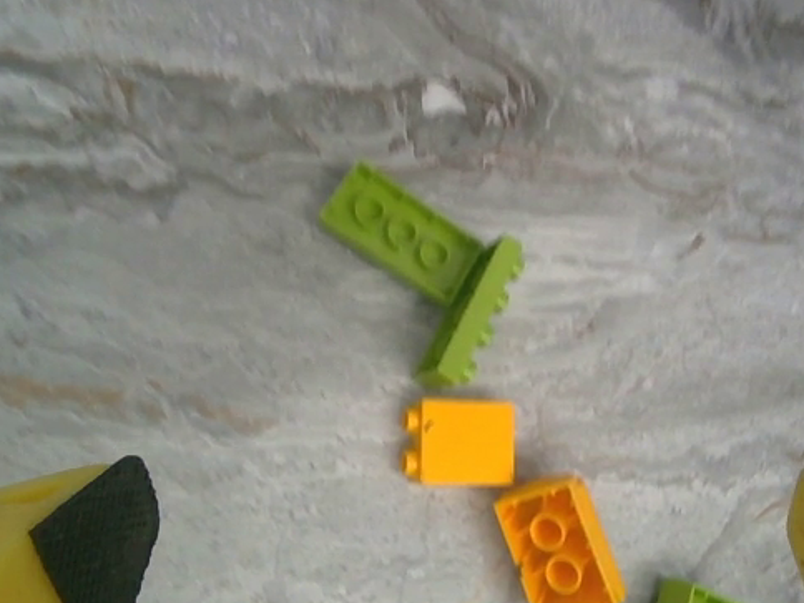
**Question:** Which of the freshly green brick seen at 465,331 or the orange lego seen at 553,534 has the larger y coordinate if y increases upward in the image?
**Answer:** The freshly green brick

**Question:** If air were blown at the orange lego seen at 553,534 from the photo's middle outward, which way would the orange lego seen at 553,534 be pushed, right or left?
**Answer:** Right

